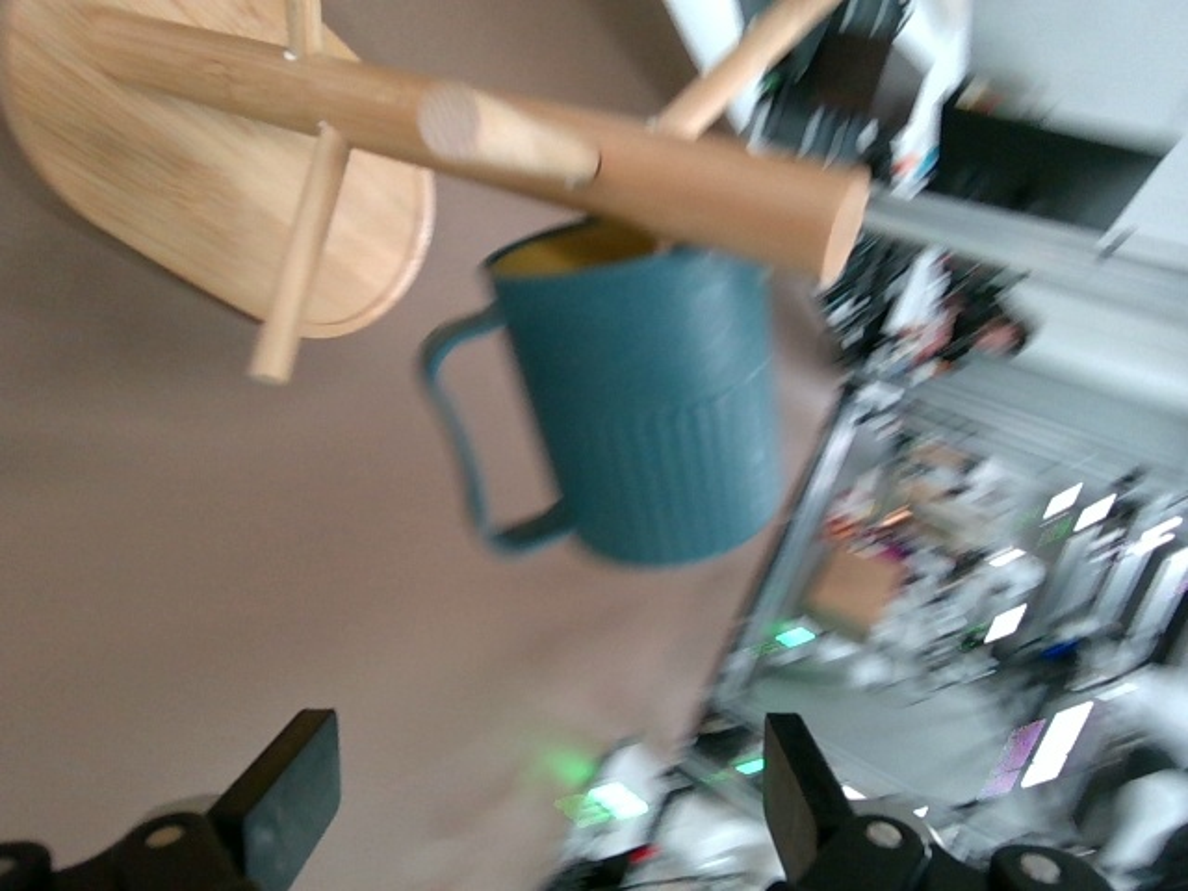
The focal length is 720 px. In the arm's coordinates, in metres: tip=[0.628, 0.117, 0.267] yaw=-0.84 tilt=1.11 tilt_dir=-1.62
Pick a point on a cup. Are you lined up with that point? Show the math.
Cup: pixel (650, 411)
Where the gripper would land if lowered straight down: left of the image
Gap right in the image ≈ 0.076 m
Gap up in the image ≈ 0.030 m
Image right, in the arm's axes = (cos(yaw), sin(yaw)) = (cos(-0.84), sin(-0.84)) = (0.667, -0.745)
Image up, in the arm's axes = (-sin(yaw), cos(yaw)) = (0.745, 0.667)
Move = gap right × image right + gap up × image up = 0.076 × (0.667, -0.745) + 0.030 × (0.745, 0.667) = (0.073, -0.037) m
Goal = tip + move = (0.628, 0.117) + (0.073, -0.037) = (0.701, 0.080) m
Length of the move = √(0.073² + (-0.037)²) = 0.082 m
Lined up (within 0.02 m)? 0.082 ≥ 0.02, so no
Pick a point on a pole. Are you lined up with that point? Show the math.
Pole: pixel (466, 130)
Where the gripper would land if lowered straight down: left of the image
Gap right in the image ≈ 0.056 m
Gap up in the image ≈ 0.104 m
Image right, in the arm's axes = (cos(yaw), sin(yaw)) = (cos(-0.84), sin(-0.84)) = (0.667, -0.745)
Image up, in the arm's axes = (-sin(yaw), cos(yaw)) = (0.745, 0.667)
Move = gap right × image right + gap up × image up = 0.056 × (0.667, -0.745) + 0.104 × (0.745, 0.667) = (0.115, 0.028) m
Goal = tip + move = (0.628, 0.117) + (0.115, 0.028) = (0.743, 0.145) m
Length of the move = √(0.115² + 0.028²) = 0.118 m
Lined up (within 0.02 m)? 0.118 ≥ 0.02, so no
